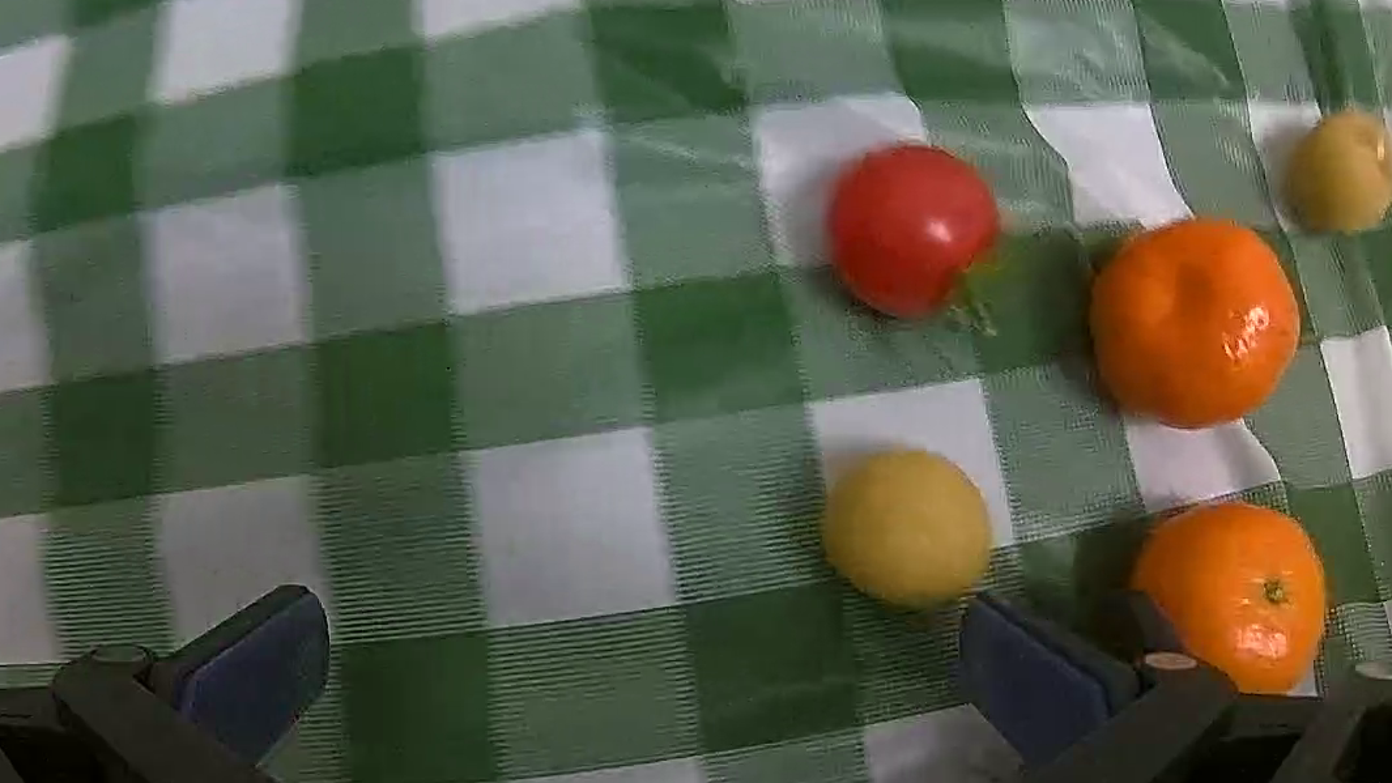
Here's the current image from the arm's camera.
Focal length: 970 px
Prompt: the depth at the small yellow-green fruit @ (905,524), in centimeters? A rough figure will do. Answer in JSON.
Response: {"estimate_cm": 15}

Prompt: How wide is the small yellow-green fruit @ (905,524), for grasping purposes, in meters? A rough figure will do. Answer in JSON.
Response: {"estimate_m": 0.03}

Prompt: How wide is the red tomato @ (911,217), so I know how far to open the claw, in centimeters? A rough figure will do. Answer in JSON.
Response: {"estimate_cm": 3}

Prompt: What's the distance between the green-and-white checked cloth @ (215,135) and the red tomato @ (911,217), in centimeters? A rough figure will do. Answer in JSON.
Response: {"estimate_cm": 14}

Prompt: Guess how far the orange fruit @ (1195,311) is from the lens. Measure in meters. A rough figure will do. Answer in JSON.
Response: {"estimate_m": 0.15}

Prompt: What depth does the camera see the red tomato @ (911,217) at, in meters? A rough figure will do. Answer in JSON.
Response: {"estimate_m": 0.16}

